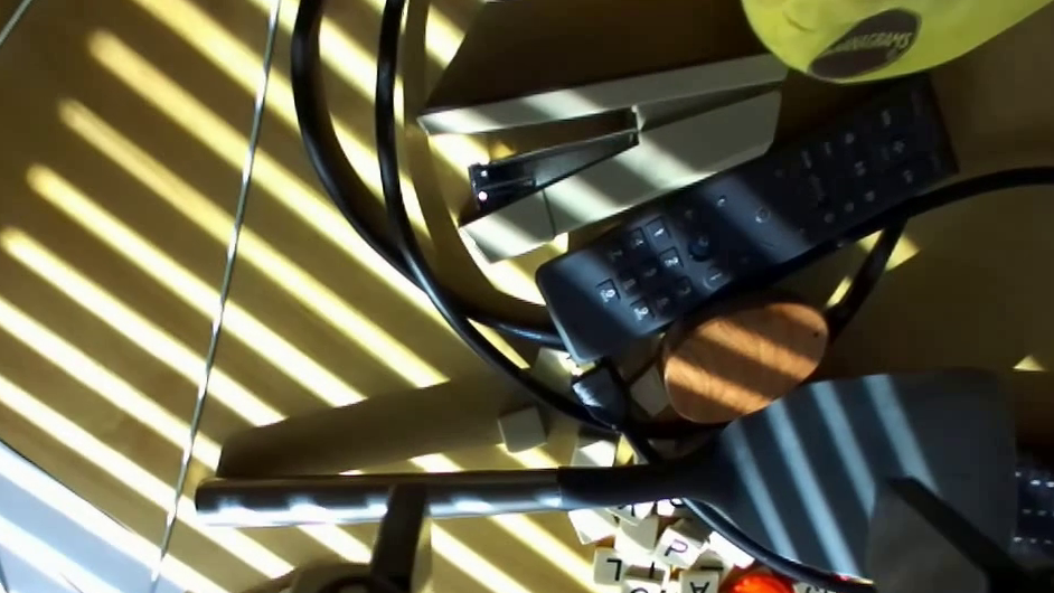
**Question:** Any idea how wide the black remote at pixel [712, 241] is?
Options: 2.1 in | 1.0 in
**Answer:** 2.1 in

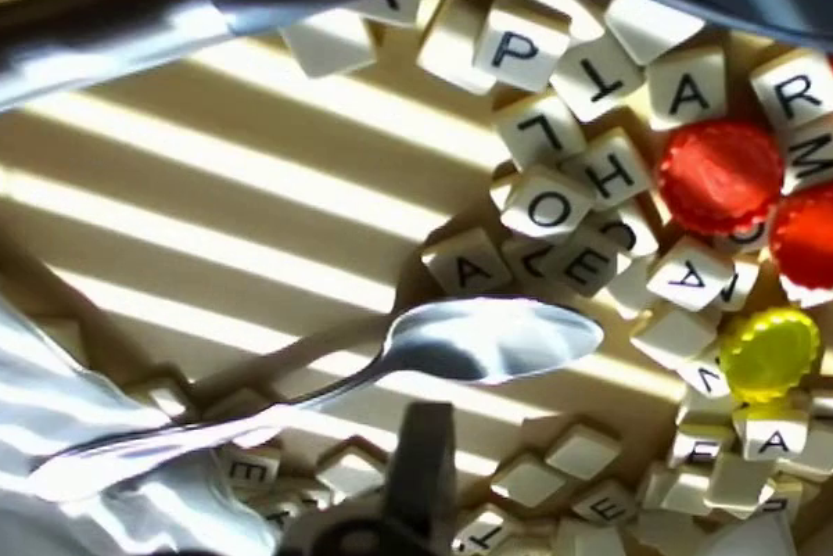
**Question:** Any idea how wide the yellow cap at pixel [765, 341] is?
Options: 0.6 in | 2.6 in | 1.2 in | 0.3 in
**Answer:** 1.2 in

